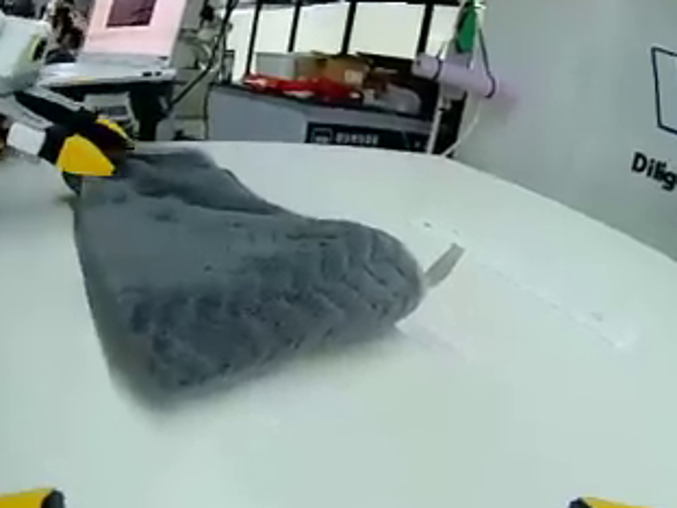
Operator: Does the camera see the white bench @ (491, 441) from a shorter distance than the spot at pixel (278, 18)?
Robot: yes
Operator: I'm wondering how far the spot at pixel (580, 79) is from the white bench @ (491, 441). In cm, please. Number only.
Robot: 265.4
Operator: What's the depth of the spot at pixel (580, 79) in this frame in cm? Number only.
Robot: 223.0
Operator: How far is the spot at pixel (606, 496) from me, looking through this camera in cm? Number only.
Robot: 18.4
Operator: In terms of depth, which comes first from the camera: the spot at pixel (621, 181) or the spot at pixel (228, 376)?
Robot: spot at pixel (228, 376)
Operator: In three-dimensional space, how far apart are the spot at pixel (228, 376) and the spot at pixel (33, 83) in cm? Number only.
Robot: 35.4
